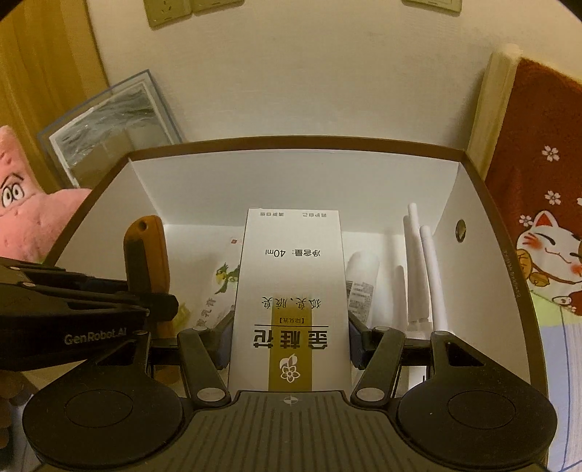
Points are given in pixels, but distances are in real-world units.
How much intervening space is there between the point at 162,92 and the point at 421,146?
0.425 meters

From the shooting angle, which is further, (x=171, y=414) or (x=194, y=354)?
(x=194, y=354)

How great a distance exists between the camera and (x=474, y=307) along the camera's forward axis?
0.166 m

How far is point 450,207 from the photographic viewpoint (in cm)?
22.4

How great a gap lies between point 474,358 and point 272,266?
9.7 centimetres

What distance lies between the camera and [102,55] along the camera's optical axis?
314 millimetres

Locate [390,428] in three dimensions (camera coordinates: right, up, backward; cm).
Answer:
(2.1, -3.7, -4.5)

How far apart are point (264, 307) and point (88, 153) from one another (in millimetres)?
406

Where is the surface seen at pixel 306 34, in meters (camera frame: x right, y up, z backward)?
(0.022, 0.295, -0.283)

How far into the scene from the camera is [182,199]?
0.287 m

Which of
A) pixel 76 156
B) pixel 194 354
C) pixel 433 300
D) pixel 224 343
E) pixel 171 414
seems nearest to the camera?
pixel 171 414

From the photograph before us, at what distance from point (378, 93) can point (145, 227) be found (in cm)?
35.2

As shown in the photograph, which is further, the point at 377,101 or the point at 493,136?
the point at 377,101

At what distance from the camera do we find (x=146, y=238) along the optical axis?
15.7 centimetres

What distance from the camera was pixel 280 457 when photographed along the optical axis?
0.039 metres

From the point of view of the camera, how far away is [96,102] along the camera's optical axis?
11.87 inches

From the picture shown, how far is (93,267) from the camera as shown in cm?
21.2

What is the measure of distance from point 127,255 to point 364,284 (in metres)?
0.187

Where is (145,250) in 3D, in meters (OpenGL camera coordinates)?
(-0.094, 0.000, -0.159)

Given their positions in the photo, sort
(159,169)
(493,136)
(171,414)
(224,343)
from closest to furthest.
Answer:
(171,414)
(224,343)
(493,136)
(159,169)

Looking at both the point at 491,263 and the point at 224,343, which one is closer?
the point at 224,343

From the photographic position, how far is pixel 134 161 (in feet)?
0.814

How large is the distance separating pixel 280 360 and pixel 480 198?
17.9 centimetres
